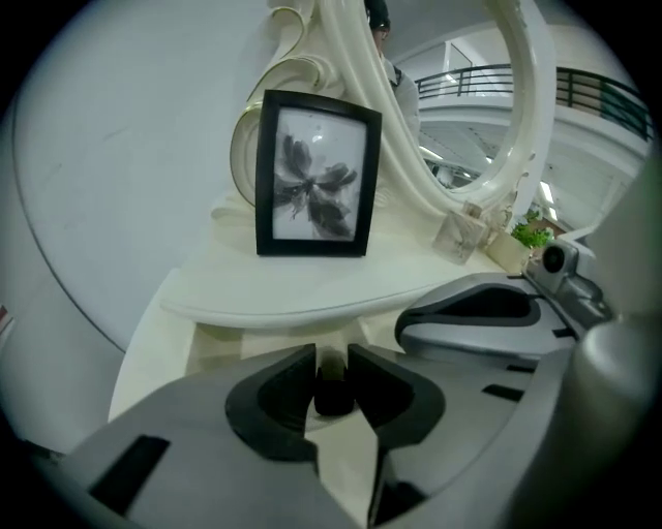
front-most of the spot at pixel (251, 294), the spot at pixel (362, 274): the spot at pixel (251, 294)
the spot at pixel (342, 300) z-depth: 12 centimeters
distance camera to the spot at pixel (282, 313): 10 centimeters
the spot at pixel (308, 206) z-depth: 14 centimeters
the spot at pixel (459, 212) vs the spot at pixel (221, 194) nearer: the spot at pixel (221, 194)
